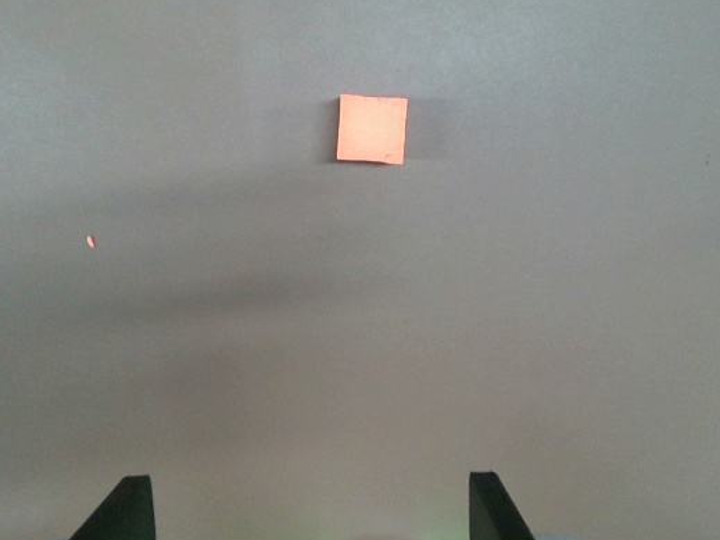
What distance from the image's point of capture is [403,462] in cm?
68.2

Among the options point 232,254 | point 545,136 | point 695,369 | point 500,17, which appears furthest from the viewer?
point 695,369

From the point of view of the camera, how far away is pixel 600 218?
1.927 ft

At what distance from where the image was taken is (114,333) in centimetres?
62.8

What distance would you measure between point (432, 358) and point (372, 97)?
0.992 ft

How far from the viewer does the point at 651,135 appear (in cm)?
56.1

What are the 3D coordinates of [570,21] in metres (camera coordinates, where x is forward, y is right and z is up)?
(0.529, 0.204, 0.241)

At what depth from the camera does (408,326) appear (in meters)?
0.625

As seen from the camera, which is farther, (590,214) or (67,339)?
(67,339)

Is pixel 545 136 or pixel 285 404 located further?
pixel 285 404

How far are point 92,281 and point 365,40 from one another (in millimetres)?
401

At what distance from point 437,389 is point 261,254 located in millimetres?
265

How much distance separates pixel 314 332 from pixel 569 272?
11.71 inches

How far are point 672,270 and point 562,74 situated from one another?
252mm

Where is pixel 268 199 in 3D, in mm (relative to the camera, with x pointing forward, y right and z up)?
(581, -99, 76)

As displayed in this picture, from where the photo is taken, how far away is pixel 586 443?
2.207 feet

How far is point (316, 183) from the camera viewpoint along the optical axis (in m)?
0.576

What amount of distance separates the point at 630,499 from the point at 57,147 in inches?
32.01

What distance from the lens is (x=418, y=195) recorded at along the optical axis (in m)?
0.580

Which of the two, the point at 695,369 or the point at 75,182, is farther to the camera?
the point at 695,369

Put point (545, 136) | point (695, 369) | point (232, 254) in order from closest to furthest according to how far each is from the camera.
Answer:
point (545, 136) → point (232, 254) → point (695, 369)

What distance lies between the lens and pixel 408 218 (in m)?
0.587

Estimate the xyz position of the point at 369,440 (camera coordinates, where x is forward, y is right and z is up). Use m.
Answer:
(0.671, 0.012, -0.215)
